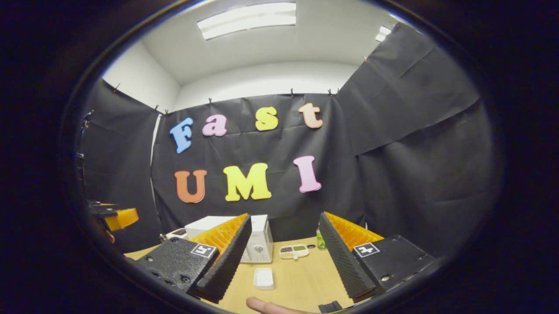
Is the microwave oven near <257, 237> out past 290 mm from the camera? yes
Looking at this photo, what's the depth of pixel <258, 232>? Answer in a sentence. I'd estimate 519 mm.
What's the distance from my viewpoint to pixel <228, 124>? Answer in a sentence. It's 1119 mm away.
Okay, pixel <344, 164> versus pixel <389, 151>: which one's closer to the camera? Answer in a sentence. I'd say pixel <389, 151>.
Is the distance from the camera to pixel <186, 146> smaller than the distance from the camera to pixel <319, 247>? no
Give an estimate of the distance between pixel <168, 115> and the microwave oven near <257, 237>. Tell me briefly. Somewhere around 1542 mm.
